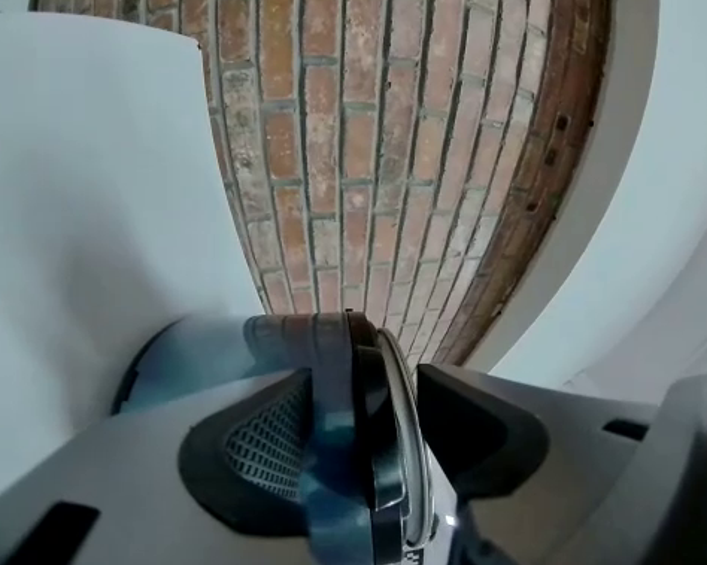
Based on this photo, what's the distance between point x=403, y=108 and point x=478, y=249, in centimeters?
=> 35.4
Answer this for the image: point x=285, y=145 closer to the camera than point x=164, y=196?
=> no
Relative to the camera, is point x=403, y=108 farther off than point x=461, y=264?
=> no
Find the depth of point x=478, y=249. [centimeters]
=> 48.0
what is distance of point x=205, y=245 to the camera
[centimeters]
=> 27.1
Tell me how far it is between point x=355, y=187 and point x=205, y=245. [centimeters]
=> 24.5
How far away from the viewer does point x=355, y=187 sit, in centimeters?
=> 35.4
